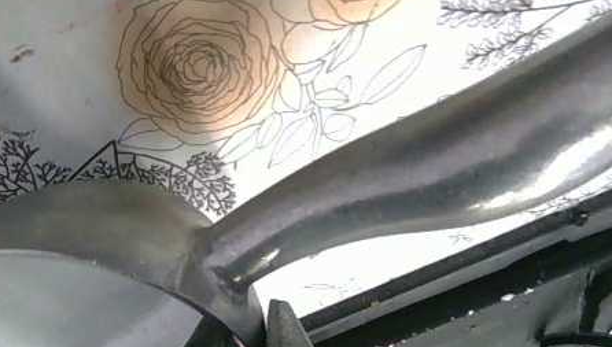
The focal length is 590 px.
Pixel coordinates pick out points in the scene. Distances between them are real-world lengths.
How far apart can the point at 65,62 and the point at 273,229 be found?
61mm

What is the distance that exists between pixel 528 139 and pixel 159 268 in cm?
6.8

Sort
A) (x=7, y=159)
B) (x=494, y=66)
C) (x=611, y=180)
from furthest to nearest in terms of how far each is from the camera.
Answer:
1. (x=611, y=180)
2. (x=494, y=66)
3. (x=7, y=159)

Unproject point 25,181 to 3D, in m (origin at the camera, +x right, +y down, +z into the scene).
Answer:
(-0.070, 0.002, 0.142)

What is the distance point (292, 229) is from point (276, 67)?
5.2 cm

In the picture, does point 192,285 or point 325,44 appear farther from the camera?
point 325,44

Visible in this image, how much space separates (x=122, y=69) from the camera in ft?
0.434

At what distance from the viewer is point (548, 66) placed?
84 mm

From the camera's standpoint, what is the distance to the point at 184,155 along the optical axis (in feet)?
0.498

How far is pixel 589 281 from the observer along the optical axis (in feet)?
0.823

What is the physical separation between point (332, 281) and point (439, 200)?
0.383ft

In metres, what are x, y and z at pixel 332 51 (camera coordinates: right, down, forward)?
(0.006, -0.029, 0.146)

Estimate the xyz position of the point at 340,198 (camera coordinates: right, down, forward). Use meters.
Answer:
(0.006, 0.004, 0.100)

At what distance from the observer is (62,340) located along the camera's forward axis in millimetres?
154

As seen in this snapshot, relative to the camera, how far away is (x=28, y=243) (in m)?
0.118

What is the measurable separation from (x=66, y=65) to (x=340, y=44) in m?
0.063

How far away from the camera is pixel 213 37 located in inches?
5.31

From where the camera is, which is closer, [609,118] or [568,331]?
[609,118]

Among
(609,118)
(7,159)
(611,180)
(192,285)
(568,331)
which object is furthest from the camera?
(568,331)

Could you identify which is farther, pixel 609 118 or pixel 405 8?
pixel 405 8

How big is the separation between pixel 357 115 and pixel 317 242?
0.062 m

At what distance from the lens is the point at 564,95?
81 millimetres

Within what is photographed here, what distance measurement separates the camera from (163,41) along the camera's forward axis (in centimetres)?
13.1
